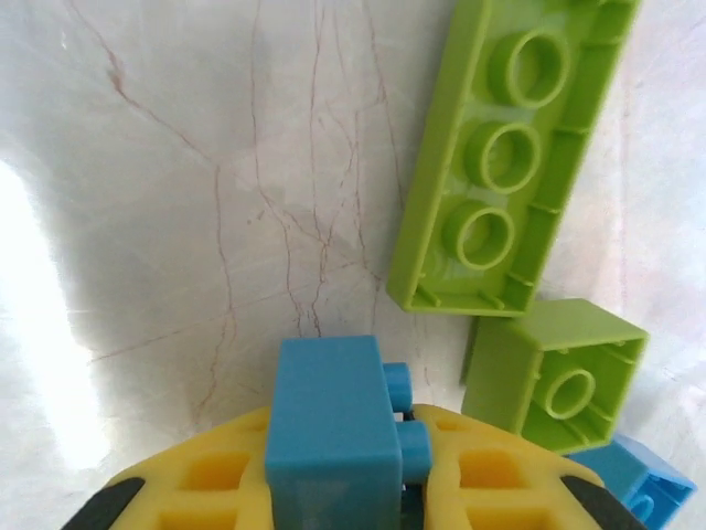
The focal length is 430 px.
> Answer this for the image: the spot at (677,307) closer to the camera than the spot at (177,294)? (Y/N)
N
> Would the spot at (678,332) be farther from the viewpoint than the spot at (375,78)? (Y/N)
Y
> Tell me the distance between the camera and the spot at (184,33). Answer in cm.
6.7 centimetres
> For this image, determine the depth of the spot at (264,474). Answer in cm.
6.2 centimetres
